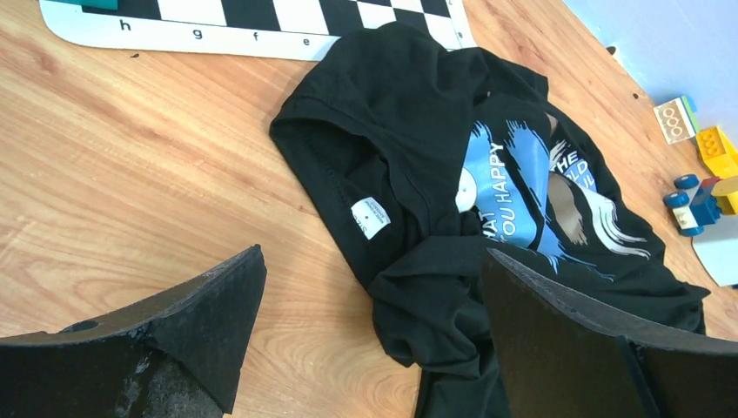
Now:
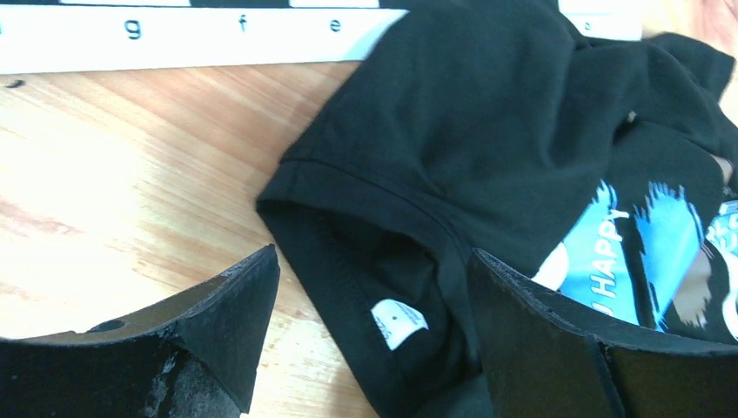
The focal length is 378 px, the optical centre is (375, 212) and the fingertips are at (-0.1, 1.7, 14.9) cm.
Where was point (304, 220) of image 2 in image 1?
[300, 140]
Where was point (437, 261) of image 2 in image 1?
[388, 165]
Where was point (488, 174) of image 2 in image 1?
[407, 109]
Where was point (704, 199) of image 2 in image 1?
[541, 130]
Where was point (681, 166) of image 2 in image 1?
[522, 112]
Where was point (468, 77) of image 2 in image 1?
[385, 60]
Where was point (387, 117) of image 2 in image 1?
[344, 76]
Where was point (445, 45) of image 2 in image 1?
[369, 46]
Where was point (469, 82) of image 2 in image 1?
[386, 62]
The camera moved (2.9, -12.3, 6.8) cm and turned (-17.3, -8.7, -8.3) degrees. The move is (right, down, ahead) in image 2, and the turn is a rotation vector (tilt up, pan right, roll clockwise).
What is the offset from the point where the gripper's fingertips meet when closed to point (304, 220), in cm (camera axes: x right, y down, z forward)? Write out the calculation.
Match in image 1: (300, 140)
Lens distortion: small
Corrected for the turn = (300, 140) rotated by (17.3, 8.7, 8.3) degrees = (374, 6)
Disparity in y = 6 - 220 = -214 px
Pixels from centre = 6 - 212 = -206 px
Depth = (focal length · move down - pixels from centre · move ahead) / disparity = (378 · (-12.3) - (-206) · 6.8) / (-214) = (-4649.4 - (-1400.8)) / (-214) = -3248.6 / (-214) = 15.2 cm
Right of the camera = (x - centre x) · depth / focal length = (304 - 375) · 15.2 / 378 = -2.9 cm
Down from the camera = (y - centre y) · depth / focal length = (220 - 212) · 15.2 / 378 = 0.3 cm
Offset = (right, down, depth) - fingertips = (-2.9, 0.3, 15.2) - (-0.1, 1.7, 14.9) = (-2.8, -1.4, 0.3) cm
Between the fingers? maybe
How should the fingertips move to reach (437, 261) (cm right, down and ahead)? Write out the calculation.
Match in image 1: (388, 165)
Lens distortion: small
Corrected for the turn = (388, 165) rotated by (17.3, 8.7, 8.3) degrees = (467, 46)
Disparity in y = 46 - 261 = -215 px
Pixels from centre = 46 - 212 = -166 px
Depth = (focal length · move down - pixels from centre · move ahead) / disparity = (378 · (-12.3) - (-166) · 6.8) / (-215) = (-4649.4 - (-1128.8)) / (-215) = -3520.6 / (-215) = 16.4 cm
Right of the camera = (x - centre x) · depth / focal length = (437 - 375) · 16.4 / 378 = 2.7 cm
Down from the camera = (y - centre y) · depth / focal length = (261 - 212) · 16.4 / 378 = 2.1 cm
Offset = (right, down, depth) - fingertips = (2.7, 2.1, 16.4) - (-0.1, 1.7, 14.9) = (2.8, 0.4, 1.5) cm
Between the fingers? maybe
